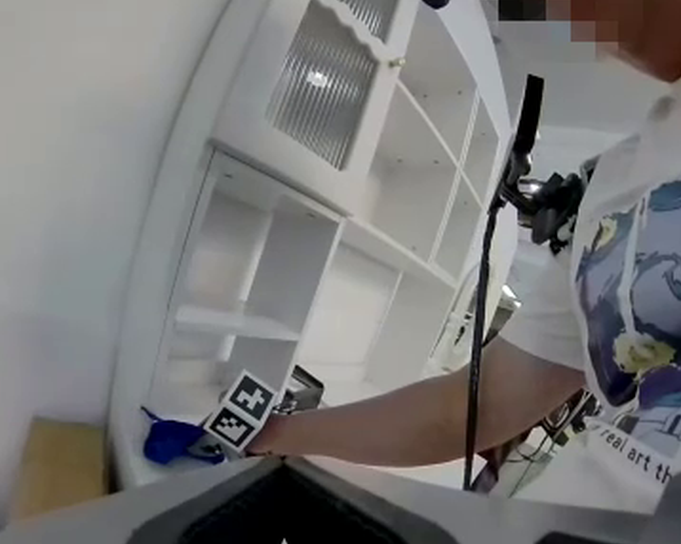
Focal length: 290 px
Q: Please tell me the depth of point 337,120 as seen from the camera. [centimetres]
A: Looks like 47.3 centimetres.
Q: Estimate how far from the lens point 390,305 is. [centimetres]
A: Approximately 119.7 centimetres.
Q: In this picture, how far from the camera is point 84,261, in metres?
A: Close to 0.424 metres.
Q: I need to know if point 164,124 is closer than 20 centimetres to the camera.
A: No.
